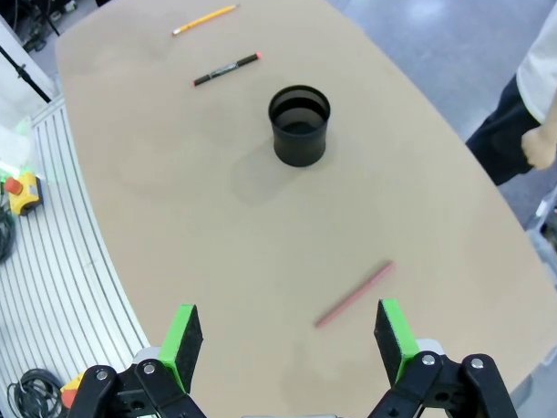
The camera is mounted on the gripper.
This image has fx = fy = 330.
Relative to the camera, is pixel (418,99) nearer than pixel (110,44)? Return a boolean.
True
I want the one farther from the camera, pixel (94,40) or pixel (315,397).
pixel (94,40)
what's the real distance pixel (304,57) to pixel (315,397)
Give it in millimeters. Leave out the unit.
567
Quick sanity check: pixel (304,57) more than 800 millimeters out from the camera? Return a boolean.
False
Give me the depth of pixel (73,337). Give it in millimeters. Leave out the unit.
578
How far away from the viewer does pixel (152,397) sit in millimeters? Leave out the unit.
91
